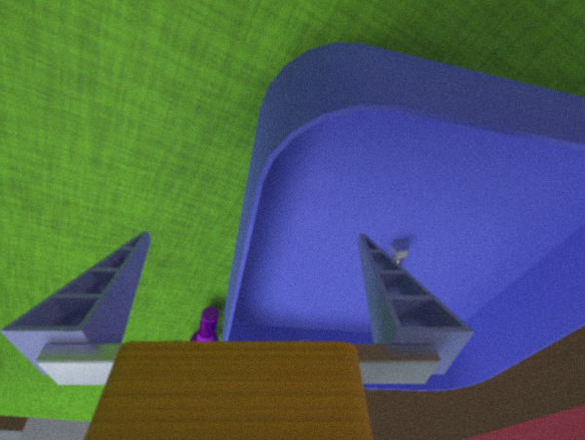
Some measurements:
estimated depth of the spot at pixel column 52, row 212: 0.22 m
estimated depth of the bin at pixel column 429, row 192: 0.22 m
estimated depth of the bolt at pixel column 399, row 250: 0.25 m
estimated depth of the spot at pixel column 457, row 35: 0.16 m
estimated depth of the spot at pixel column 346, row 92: 0.12 m
